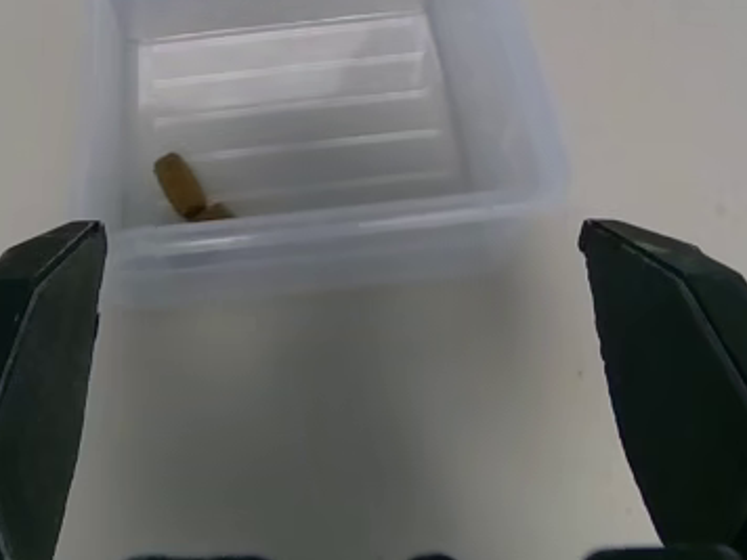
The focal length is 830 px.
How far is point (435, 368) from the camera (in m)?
0.20
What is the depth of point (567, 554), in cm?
17.2
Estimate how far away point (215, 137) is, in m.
0.23
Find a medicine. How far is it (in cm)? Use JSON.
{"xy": [181, 187], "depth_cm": 21.2}
